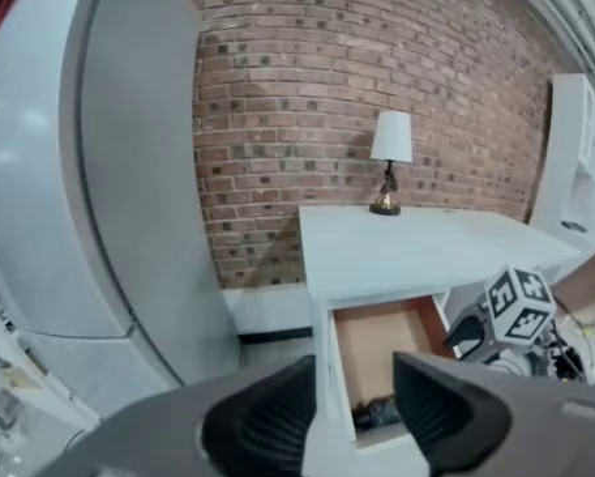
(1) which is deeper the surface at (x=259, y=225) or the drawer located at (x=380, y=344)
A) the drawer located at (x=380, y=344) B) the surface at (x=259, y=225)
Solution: B
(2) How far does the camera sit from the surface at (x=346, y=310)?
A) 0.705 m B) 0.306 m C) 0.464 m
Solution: C
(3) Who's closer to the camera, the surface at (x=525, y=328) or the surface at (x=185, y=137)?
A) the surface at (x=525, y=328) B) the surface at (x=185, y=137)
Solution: A
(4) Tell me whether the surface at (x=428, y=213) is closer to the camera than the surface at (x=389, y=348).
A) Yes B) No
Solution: B
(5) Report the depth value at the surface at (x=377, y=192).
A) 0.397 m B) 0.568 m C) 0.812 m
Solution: C
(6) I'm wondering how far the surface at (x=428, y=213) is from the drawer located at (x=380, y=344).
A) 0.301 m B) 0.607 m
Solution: B
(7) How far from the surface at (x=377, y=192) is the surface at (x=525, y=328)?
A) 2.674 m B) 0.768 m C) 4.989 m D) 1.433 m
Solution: B
